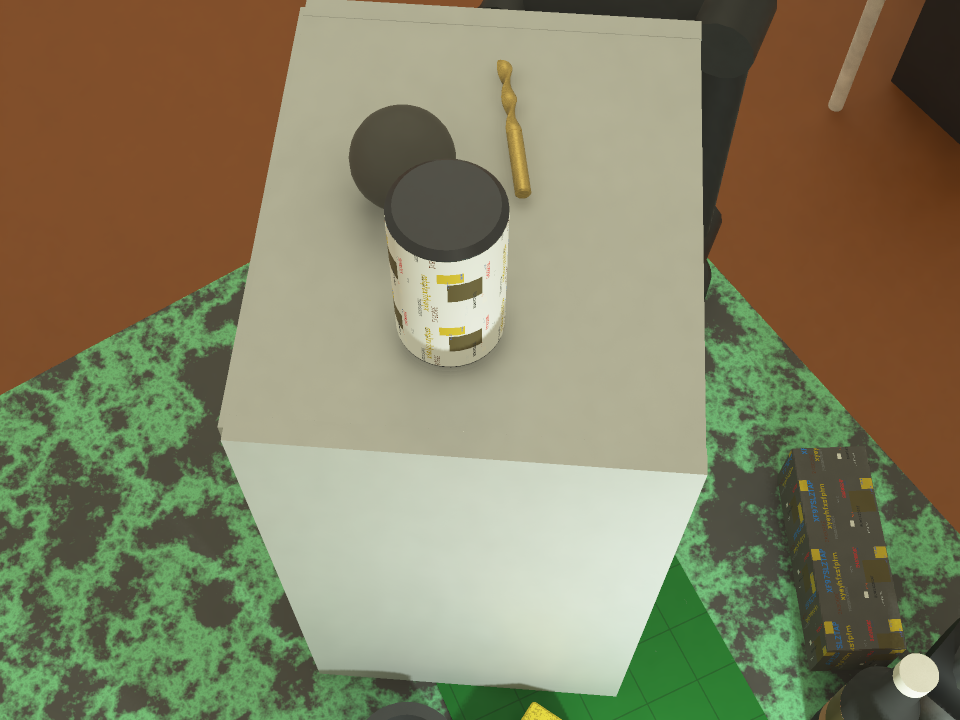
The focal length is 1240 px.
**Quick check: width of the can? (in inches) Answer in JSON.**
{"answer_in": 2.5}

**Checking: how far is the bottle from my camera right now? (in inches) Answer in JSON.**
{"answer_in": 38.5}

**Hey, which is nearer the camera, the can or the drill bit? Answer in JSON.**
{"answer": "can"}

**Measure the drill bit at column 514, row 133 to the bottle at column 884, row 692, straight line. (in inches) Answer in JSON.**
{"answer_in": 21.0}

